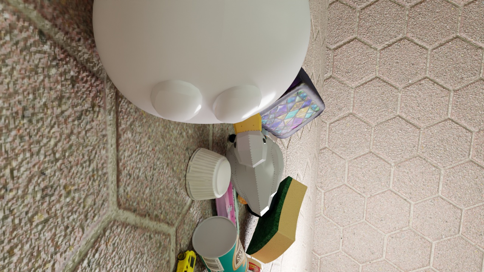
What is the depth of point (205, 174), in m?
0.72
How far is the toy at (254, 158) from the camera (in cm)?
80.8
